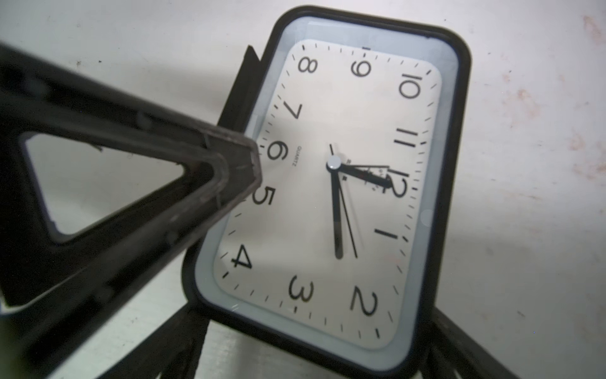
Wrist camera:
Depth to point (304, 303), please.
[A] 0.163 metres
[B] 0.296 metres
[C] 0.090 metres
[C] 0.090 metres
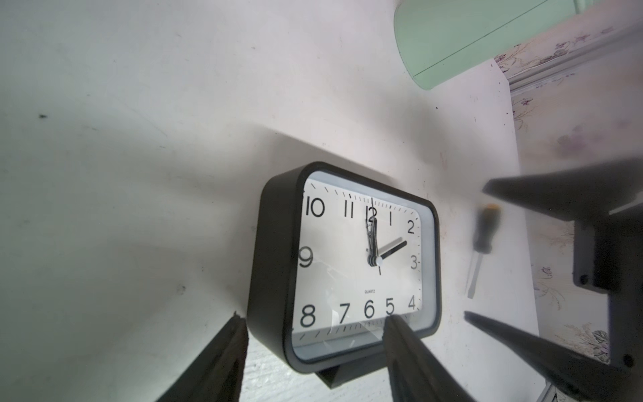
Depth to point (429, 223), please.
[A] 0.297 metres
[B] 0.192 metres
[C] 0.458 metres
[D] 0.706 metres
[B] 0.192 metres
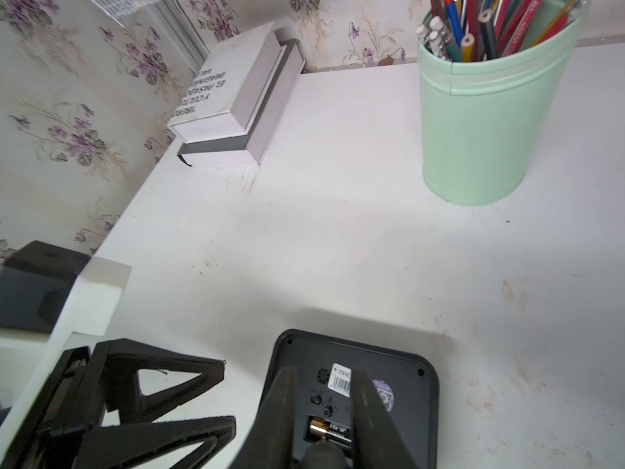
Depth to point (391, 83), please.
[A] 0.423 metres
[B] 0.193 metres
[A] 0.423 metres
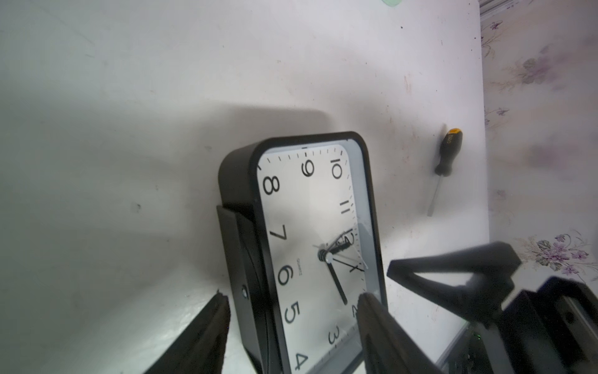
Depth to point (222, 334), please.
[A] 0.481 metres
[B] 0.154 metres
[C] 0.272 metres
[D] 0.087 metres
[D] 0.087 metres
